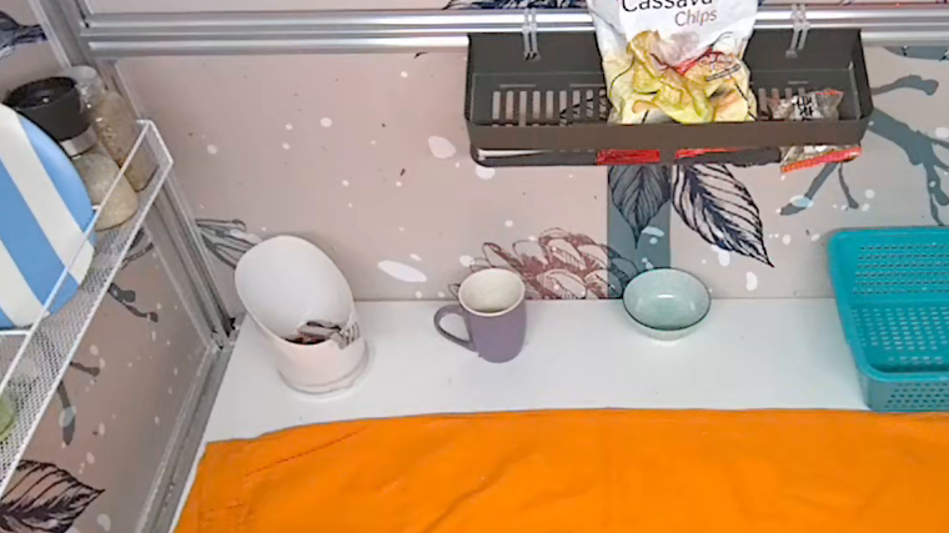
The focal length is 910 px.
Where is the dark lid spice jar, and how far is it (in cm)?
(56, 101), 80.5 cm
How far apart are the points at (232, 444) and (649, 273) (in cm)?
57.0
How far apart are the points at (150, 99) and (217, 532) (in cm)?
50.2
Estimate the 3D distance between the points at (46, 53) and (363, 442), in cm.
52.0
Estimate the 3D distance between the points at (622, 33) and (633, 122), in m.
0.082
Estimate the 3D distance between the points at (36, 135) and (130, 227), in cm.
11.1
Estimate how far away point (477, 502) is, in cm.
103.4
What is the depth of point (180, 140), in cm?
108.3
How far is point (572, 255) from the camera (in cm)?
123.0
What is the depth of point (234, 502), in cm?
104.8
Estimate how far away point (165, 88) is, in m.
1.037
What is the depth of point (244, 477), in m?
1.054
